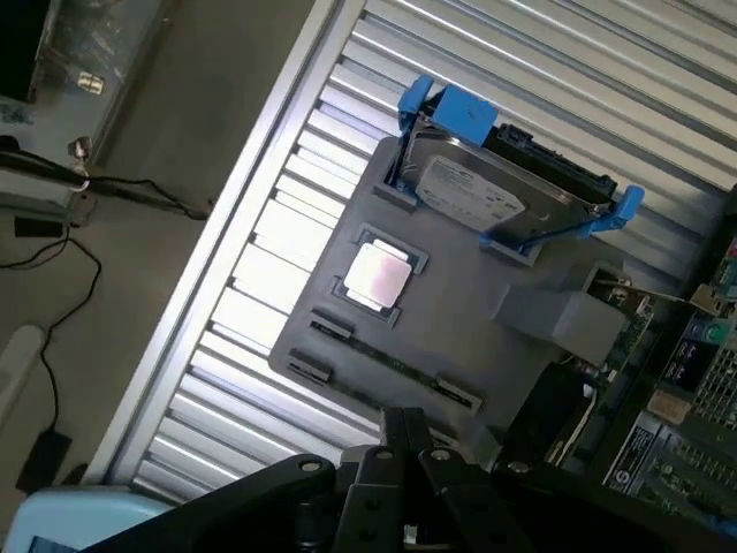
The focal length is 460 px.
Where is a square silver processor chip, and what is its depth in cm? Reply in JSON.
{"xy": [380, 270], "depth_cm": 34.2}
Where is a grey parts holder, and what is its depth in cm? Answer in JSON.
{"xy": [408, 334], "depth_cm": 35.7}
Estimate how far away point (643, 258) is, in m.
0.363
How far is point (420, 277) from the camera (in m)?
0.356
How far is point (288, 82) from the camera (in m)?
0.362
